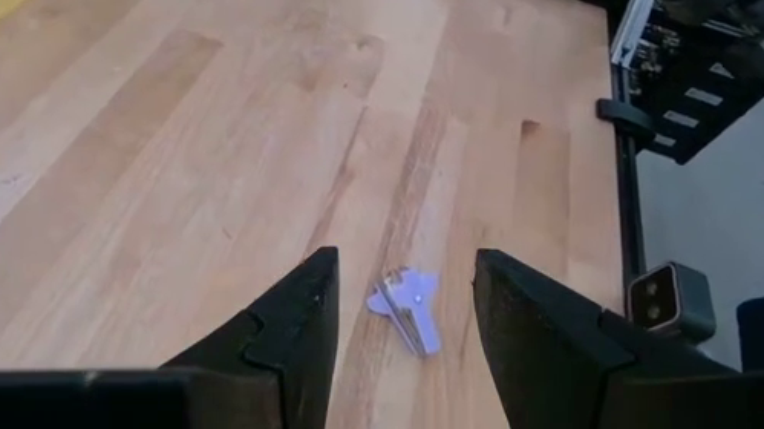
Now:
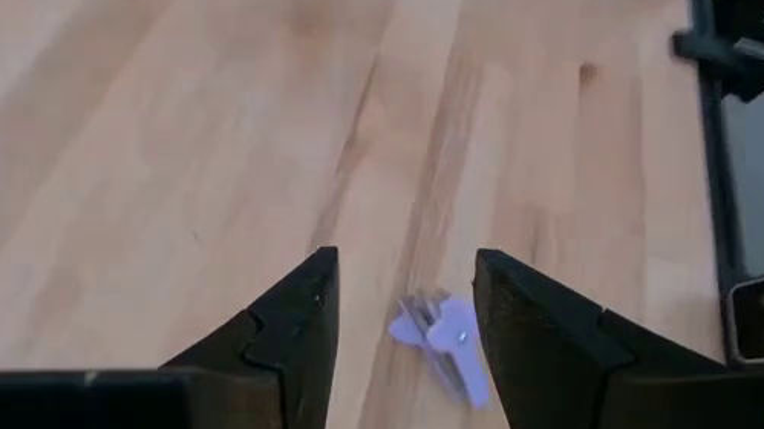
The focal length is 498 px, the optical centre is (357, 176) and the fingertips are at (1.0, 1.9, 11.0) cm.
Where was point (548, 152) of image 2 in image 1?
[495, 182]
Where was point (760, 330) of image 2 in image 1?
[646, 309]
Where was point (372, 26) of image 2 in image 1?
[361, 87]
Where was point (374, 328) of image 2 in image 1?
[355, 302]
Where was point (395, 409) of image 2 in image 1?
[369, 359]
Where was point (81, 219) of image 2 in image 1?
[138, 219]
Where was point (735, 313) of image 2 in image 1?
[631, 299]
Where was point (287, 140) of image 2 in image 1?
[293, 165]
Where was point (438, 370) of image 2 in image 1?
[401, 330]
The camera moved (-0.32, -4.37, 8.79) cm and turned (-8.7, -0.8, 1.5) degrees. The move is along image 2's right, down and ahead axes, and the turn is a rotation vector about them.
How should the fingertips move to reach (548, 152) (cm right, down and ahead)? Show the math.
Same point in image 1: (495, 182)
Lens distortion: small
With the camera's turn undone = (495, 182) rotated by (8.7, 0.8, -1.5) degrees = (503, 102)
Shift in y = 102 − 152 = -50 px
Pixels from centre = 102 − 176 = -74 px
Depth = (focal length × move down − pixels from centre × move ahead) ÷ shift = (498 × (-4.37) − (-74) × 8.79) ÷ (-50) = (-2176.26 − (-650.46)) ÷ (-50) = -1525.8 ÷ (-50) = 30.5 cm
Right of the camera = (x − centre x) × depth ÷ focal length = (548 − 357) × 30.5 ÷ 498 = 11.7 cm
Down from the camera = (y − centre y) × depth ÷ focal length = (152 − 176) × 30.5 ÷ 498 = -1.5 cm
From the fingertips = (right, down, depth) − fingertips = (11.7, -1.5, 30.5) − (1.0, 1.9, 11.0) = (10.7, -3.4, 19.5) cm
Would closing now pinch that exact spot? no
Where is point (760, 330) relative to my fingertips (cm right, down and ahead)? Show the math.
Same point in image 1: (646, 309)
Lens distortion: small
With the camera's turn undone = (646, 309) rotated by (8.7, 0.8, -1.5) degrees = (650, 224)
Shift in x = 650 − 760 = -110 px
Pixels from centre = 650 − 357 = 293 px
Depth = (focal length × move right − pixels from centre × move ahead) ÷ shift = (498 × (-0.32) − 293 × 8.79) ÷ (-110) = (-159.36 − 2575.47) ÷ (-110) = -2734.83 ÷ (-110) = 24.9 cm
Right of the camera ≈ 20.4 cm
Down from the camera ≈ 7.8 cm
From the fingertips = (right, down, depth) − fingertips = (20.4, 7.8, 24.9) − (1.0, 1.9, 11.0) = (19.4, 5.9, 13.9) cm
Would closing now pinch that exact spot? no
